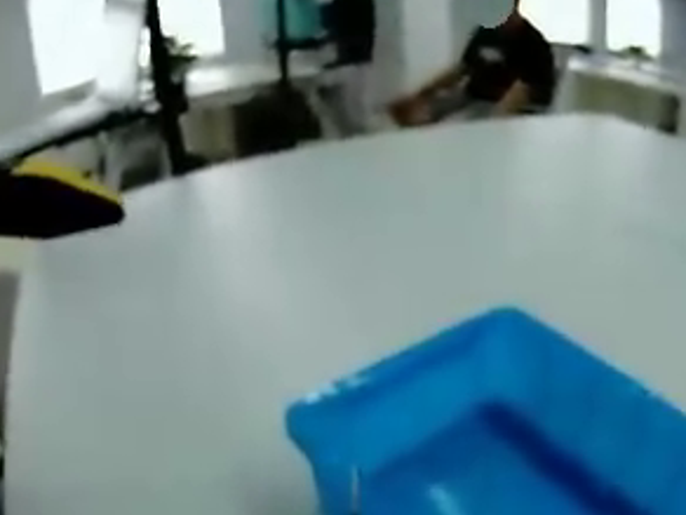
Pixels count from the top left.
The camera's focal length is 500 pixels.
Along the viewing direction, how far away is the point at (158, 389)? 0.9 ft
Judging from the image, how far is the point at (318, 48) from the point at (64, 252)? 5.1 ft
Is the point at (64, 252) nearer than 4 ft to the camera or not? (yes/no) Yes
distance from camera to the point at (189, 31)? 12.1 ft
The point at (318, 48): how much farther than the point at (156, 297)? 4.7 ft
